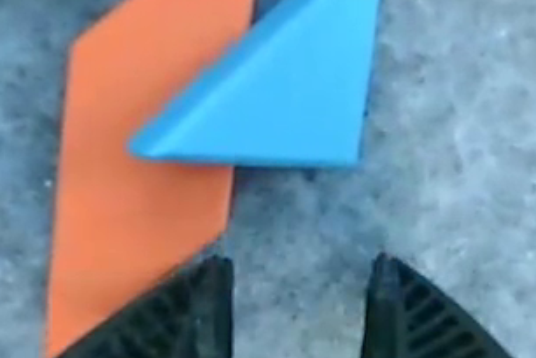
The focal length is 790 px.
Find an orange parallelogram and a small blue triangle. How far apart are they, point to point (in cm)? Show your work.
Orange parallelogram: pixel (116, 197), depth ≈ 11.5 cm
Small blue triangle: pixel (284, 74), depth ≈ 10.6 cm
Difference in the image plane ≈ 3.0 cm
Depth difference = 11.5 − 10.6 = 0.9 cm
Distance = √(difference in the image plane² + depth difference²) = √(3.0² + 0.9²) = 3.1 cm
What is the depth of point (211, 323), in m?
0.11
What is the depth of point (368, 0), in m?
0.11
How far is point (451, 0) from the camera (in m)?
0.12
